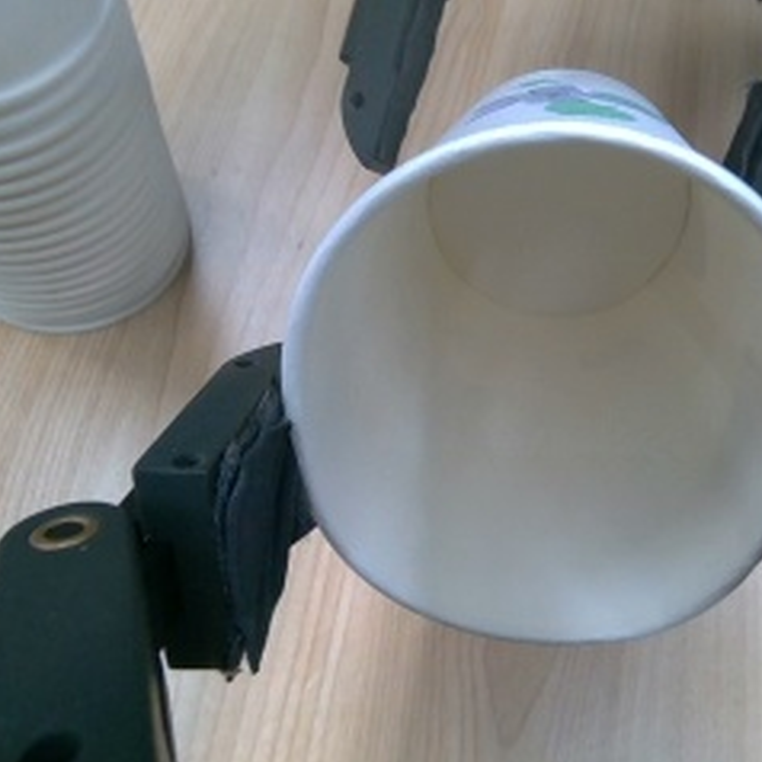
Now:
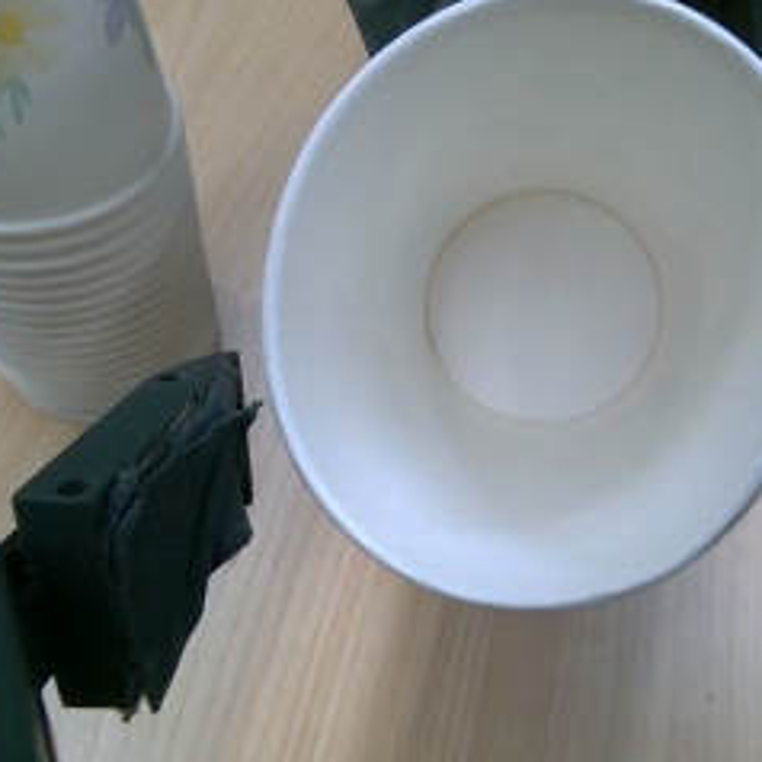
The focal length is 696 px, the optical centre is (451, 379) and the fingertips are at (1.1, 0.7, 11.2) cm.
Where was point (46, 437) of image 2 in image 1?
[13, 351]
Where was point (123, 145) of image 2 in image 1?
[47, 4]
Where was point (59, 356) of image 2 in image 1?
[12, 263]
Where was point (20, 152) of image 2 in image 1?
out of view
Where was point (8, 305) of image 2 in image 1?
out of view
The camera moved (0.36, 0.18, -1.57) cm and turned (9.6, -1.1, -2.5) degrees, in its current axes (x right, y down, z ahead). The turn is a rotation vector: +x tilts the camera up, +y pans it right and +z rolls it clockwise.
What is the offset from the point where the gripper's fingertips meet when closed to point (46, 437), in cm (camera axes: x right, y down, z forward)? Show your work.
In image 1: (13, 351)
Lens distortion: small
Without the rotation = (13, 351) rotated by (-9.6, 1.1, 2.5) degrees = (28, 449)
Shift in x = 28 − 46 = -18 px
Pixels from centre = 28 − 451 = -423 px
Depth = (focal length × move right − pixels from centre × move ahead) / shift = (696 × 0.36 − (-423) × (-1.57)) / (-18) = (250.56 − 664.11) / (-18) = -413.55 / (-18) = 23.0 cm
Right of the camera = (x − centre x) × depth / focal length = (46 − 451) × 23.0 / 696 = -13.4 cm
Down from the camera = (y − centre y) × depth / focal length = (437 − 379) × 23.0 / 696 = 1.9 cm
From the fingertips = (right, down, depth) − fingertips = (-13.4, 1.9, 23.0) − (1.1, 0.7, 11.2) = (-14.5, 1.2, 11.8) cm
Is that point where the fingertips would close? no
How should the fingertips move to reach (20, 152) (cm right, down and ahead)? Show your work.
In image 1: out of view, so can't triangulate
Depth by eye ≈ 14.0 cm
Right of the camera = (x − centre x) × depth / focal length = (20 − 451) × 14.0 / 696 = -8.7 cm
Down from the camera = (y − centre y) × depth / focal length = (152 − 379) × 14.0 / 696 = -4.6 cm
From the fingertips = (right, down, depth) − fingertips = (-8.7, -4.6, 14.0) − (1.1, 0.7, 11.2) = (-9.8, -5.3, 2.8) cm
Is that point where the fingertips would close? no
